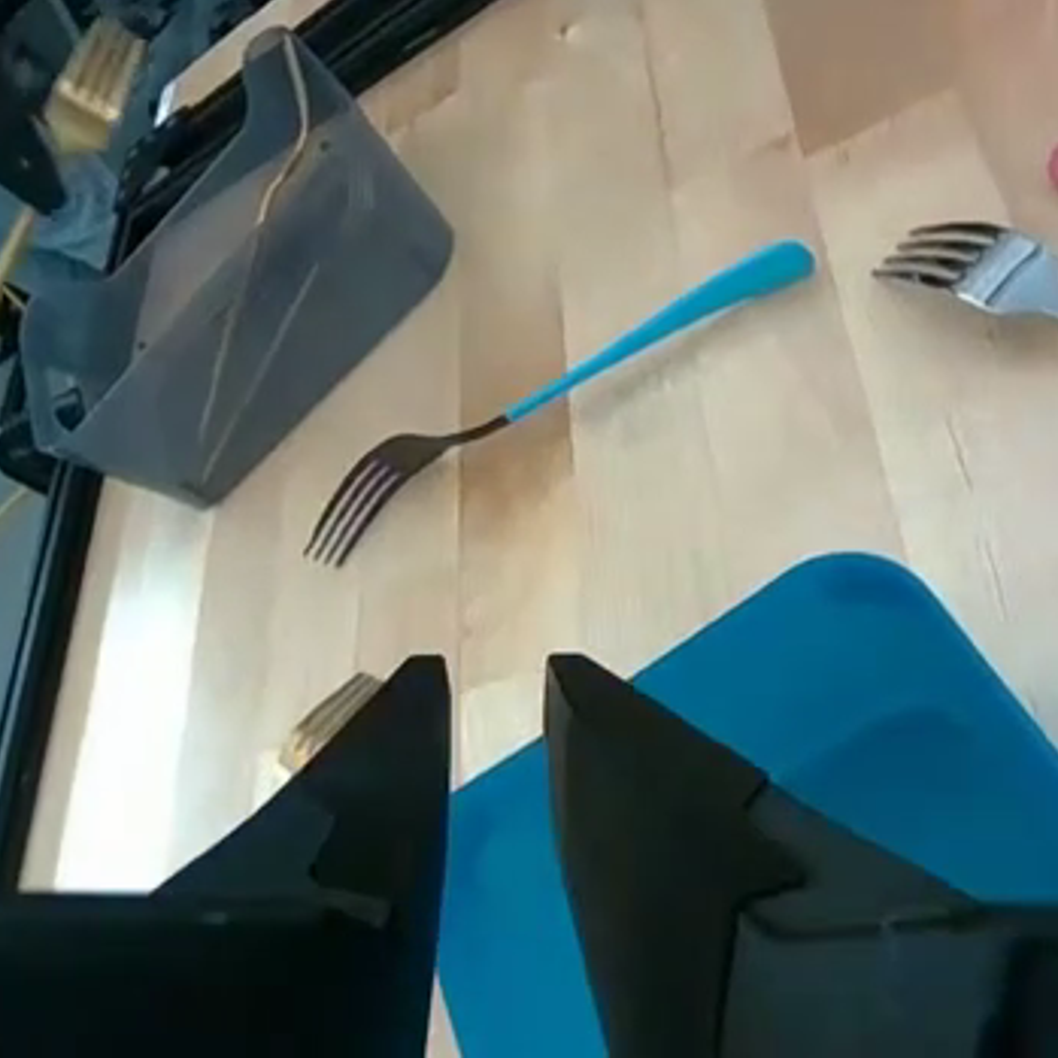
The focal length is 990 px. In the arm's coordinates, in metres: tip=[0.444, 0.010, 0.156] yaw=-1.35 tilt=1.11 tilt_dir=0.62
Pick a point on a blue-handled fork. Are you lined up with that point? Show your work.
Blue-handled fork: pixel (668, 319)
Where the gripper would land if it went straight down: (904, 949)
Gap right in the picture ≈ -0.015 m
Gap up in the picture ≈ 0.189 m
Picture right, in the arm's axes = (cos(yaw), sin(yaw)) = (cos(-1.35), sin(-1.35)) = (0.219, -0.976)
Picture up, in the arm's axes = (-sin(yaw), cos(yaw)) = (0.976, 0.219)
Move = gap right · picture right + gap up · picture up = -0.015 · (0.219, -0.976) + 0.189 · (0.976, 0.219) = (0.181, 0.056) m
Target = tip + move = (0.444, 0.010) + (0.181, 0.056) = (0.625, 0.066) m
Length of the move = √(0.181² + 0.056²) = 0.189 m
Lined up (within 0.02 m)? 0.189 ≥ 0.02, so no
